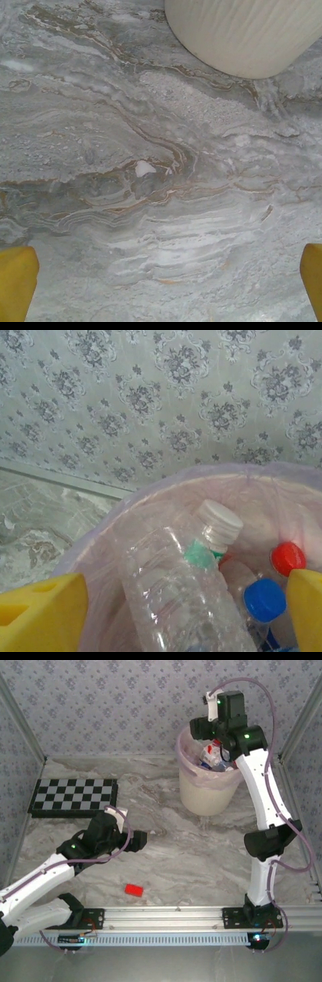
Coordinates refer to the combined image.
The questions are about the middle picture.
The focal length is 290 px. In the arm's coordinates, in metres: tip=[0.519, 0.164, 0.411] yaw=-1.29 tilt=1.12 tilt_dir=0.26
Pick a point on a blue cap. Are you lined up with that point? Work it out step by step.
Blue cap: pixel (264, 600)
Where the gripper would land if it went straight down: (183, 638)
Offset right in the image ≈ 0.067 m
Offset up in the image ≈ 0.036 m
Image right, in the arm's axes = (cos(yaw), sin(yaw)) = (cos(-1.29), sin(-1.29)) = (0.277, -0.961)
Image up, in the arm's axes = (-sin(yaw), cos(yaw)) = (0.961, 0.277)
Move = offset right · image right + offset up · image up = 0.067 · (0.277, -0.961) + 0.036 · (0.961, 0.277) = (0.053, -0.054) m
New position = tip + move = (0.519, 0.164) + (0.053, -0.054) = (0.572, 0.110) m
Distance to move = √(0.053² + (-0.054)²) = 0.076 m
Lined up (within 0.02 m)? 0.076 ≥ 0.02, so no
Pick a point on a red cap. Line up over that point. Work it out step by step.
Red cap: pixel (288, 558)
Where the gripper would land if it went straight down: (183, 638)
Offset right in the image ≈ 0.102 m
Offset up in the image ≈ 0.079 m
Image right, in the arm's axes = (cos(yaw), sin(yaw)) = (cos(-1.29), sin(-1.29)) = (0.277, -0.961)
Image up, in the arm's axes = (-sin(yaw), cos(yaw)) = (0.961, 0.277)
Move = offset right · image right + offset up · image up = 0.102 · (0.277, -0.961) + 0.079 · (0.961, 0.277) = (0.104, -0.076) m
New position = tip + move = (0.519, 0.164) + (0.104, -0.076) = (0.623, 0.088) m
Distance to move = √(0.104² + (-0.076)²) = 0.129 m
Already lined up (within 0.02 m)? 0.129 ≥ 0.02, so no
